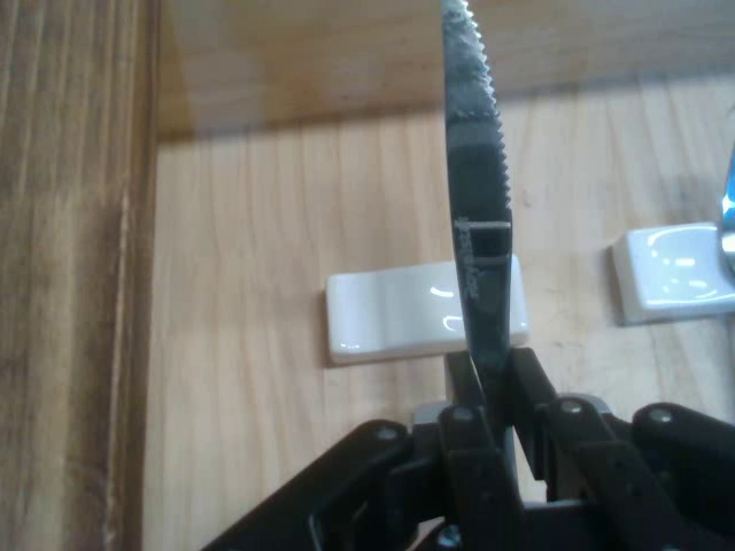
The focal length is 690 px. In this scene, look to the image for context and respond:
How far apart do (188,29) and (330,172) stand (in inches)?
3.11

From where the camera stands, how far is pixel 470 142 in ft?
0.524

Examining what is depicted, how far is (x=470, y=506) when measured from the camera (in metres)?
0.102

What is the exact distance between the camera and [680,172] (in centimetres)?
27.7

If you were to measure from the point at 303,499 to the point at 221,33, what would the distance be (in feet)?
0.618

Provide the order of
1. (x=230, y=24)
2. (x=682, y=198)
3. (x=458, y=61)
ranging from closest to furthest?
(x=458, y=61), (x=230, y=24), (x=682, y=198)

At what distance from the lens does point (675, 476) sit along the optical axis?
0.131 meters

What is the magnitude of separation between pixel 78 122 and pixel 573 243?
0.182 m

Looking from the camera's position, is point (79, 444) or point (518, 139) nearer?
point (79, 444)

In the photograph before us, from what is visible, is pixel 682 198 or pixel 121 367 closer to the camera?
pixel 121 367

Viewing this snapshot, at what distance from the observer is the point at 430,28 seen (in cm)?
25.3

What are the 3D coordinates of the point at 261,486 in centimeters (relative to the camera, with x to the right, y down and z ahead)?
(-3.9, 7.8, 25.7)

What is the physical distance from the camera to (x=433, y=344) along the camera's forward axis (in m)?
0.254

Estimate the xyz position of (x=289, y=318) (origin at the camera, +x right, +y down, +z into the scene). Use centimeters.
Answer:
(-3.1, 1.7, 27.6)

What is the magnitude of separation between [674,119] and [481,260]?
0.532 ft

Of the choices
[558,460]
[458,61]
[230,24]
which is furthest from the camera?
[230,24]

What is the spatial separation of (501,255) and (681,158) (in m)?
0.151

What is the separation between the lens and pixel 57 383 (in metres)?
0.164

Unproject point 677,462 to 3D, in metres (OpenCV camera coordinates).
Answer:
(0.057, 0.035, 0.130)

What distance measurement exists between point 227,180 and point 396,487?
0.199 metres

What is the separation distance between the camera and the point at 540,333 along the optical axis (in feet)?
0.864

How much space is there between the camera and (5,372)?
16.6 centimetres
